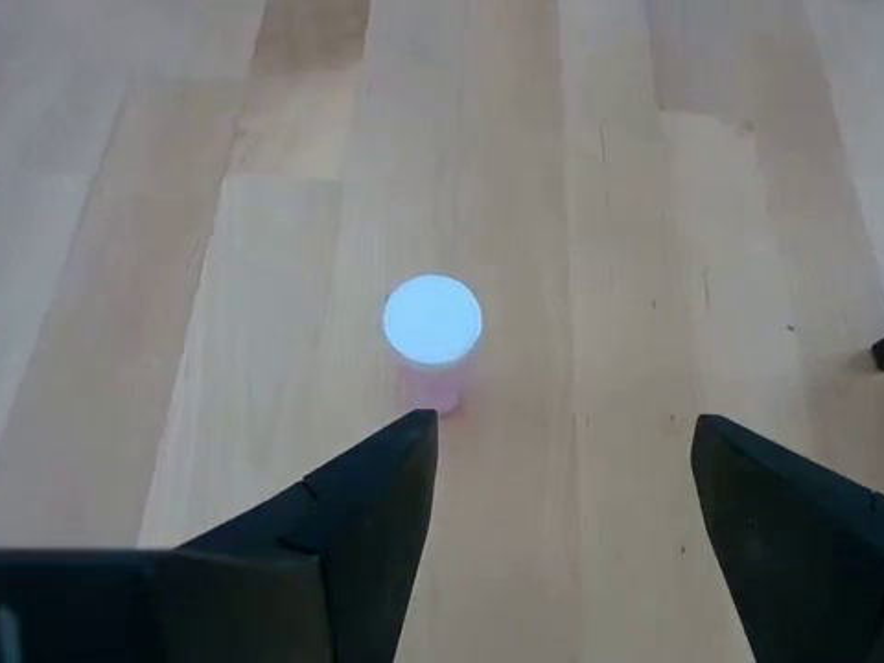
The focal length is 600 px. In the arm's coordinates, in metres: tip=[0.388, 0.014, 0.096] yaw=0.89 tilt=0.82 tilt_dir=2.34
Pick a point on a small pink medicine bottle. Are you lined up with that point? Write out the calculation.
Small pink medicine bottle: at (431, 336)
Where the gripper would land if lowered vertically: (504, 529)
Offset right in the picture ~ -0.026 m
Offset up in the picture ~ 0.039 m
Picture right, in the arm's axes = (cos(yaw), sin(yaw)) = (cos(0.89), sin(0.89)) = (0.629, 0.777)
Picture up, in the arm's axes = (-sin(yaw), cos(yaw)) = (-0.777, 0.629)
Move = offset right * picture right + offset up * picture up = -0.026 * (0.629, 0.777) + 0.039 * (-0.777, 0.629) = (-0.047, 0.004) m
Goal = tip + move = (0.388, 0.014) + (-0.047, 0.004) = (0.341, 0.018) m
Length of the move = sqrt((-0.047)**2 + 0.004**2) = 0.047 m
Lined up (within 0.02 m)? 0.047 >= 0.02, so no
